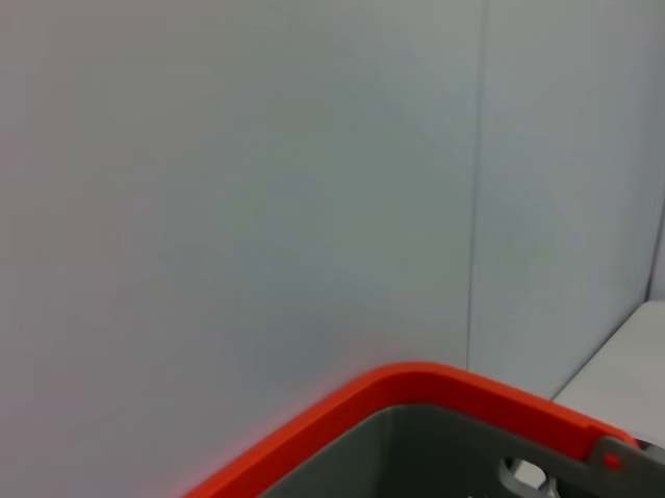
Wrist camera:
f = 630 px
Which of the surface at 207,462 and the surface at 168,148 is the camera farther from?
surface at 207,462
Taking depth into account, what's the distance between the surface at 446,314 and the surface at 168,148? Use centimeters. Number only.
24.2
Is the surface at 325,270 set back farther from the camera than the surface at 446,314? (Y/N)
N.
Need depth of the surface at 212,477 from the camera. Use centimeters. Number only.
30.0
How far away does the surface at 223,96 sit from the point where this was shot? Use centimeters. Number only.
24.0
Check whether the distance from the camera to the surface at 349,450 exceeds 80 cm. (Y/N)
N.
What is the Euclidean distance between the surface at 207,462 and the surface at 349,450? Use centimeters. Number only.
9.1
